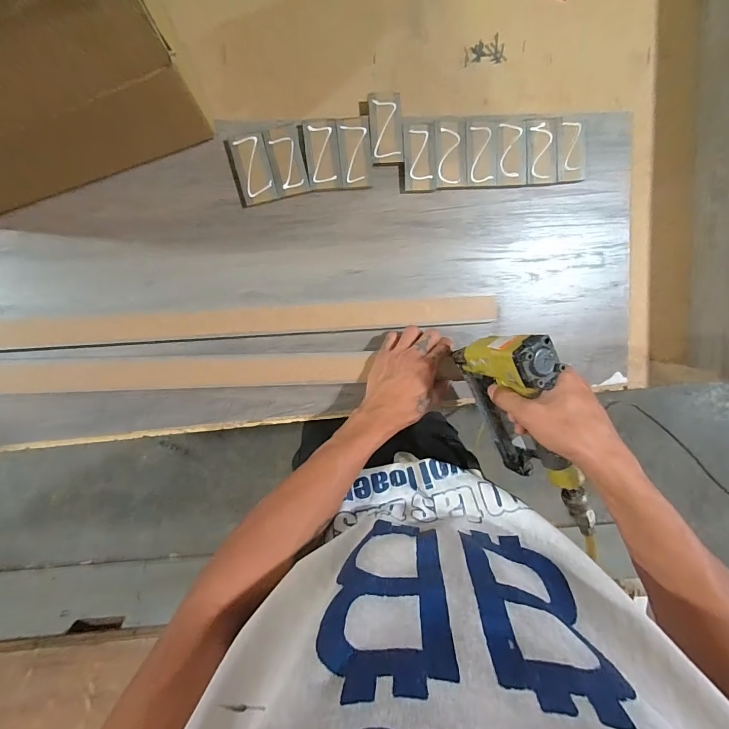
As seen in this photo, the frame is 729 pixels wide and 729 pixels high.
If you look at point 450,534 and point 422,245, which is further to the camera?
point 422,245

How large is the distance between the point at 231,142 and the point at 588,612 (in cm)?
57.7

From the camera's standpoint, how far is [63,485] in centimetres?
131.3

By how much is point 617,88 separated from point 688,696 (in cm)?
65.1

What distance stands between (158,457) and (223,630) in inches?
47.93

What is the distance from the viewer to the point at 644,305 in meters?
0.52

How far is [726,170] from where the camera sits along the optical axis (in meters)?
0.47

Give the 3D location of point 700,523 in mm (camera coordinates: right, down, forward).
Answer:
(1605, 762, 1743)

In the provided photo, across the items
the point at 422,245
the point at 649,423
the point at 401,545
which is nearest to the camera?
the point at 401,545

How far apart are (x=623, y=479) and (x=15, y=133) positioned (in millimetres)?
637

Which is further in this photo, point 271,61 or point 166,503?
point 166,503

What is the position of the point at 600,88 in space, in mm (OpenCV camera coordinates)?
(318, -372, 491)

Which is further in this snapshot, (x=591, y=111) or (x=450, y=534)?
(x=591, y=111)

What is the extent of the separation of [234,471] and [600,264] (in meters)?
1.28

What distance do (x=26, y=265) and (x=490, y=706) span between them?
607 mm

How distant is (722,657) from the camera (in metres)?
0.27

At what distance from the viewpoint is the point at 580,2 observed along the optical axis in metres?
0.48

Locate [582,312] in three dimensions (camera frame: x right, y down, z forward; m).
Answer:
(0.310, -0.075, 0.518)

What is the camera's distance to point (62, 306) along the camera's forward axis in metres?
0.45

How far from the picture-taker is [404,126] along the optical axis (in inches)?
17.93

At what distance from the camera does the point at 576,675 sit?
19.8 centimetres

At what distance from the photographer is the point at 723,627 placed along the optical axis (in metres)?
0.27

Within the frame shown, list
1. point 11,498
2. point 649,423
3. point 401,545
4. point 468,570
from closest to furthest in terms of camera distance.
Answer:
point 468,570 < point 401,545 < point 11,498 < point 649,423
